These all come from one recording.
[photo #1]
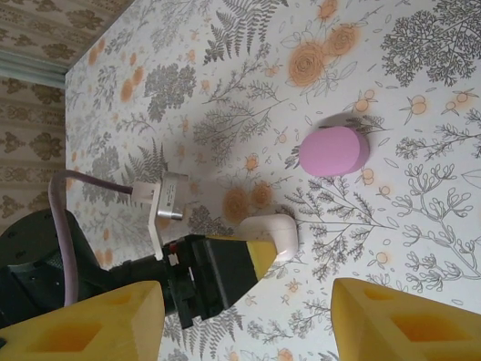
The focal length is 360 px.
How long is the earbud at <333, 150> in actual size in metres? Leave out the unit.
0.061

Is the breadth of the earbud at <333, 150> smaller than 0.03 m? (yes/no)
No

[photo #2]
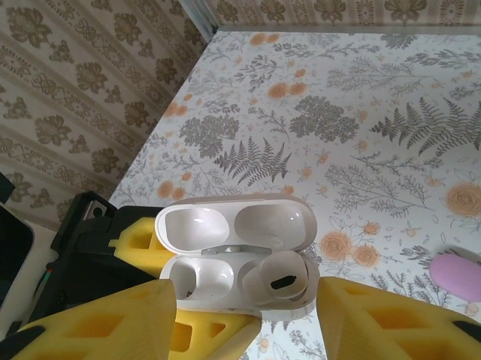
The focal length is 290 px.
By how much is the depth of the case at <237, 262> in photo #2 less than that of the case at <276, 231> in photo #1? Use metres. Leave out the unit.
0.232

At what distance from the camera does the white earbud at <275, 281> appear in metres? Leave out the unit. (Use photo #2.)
0.098

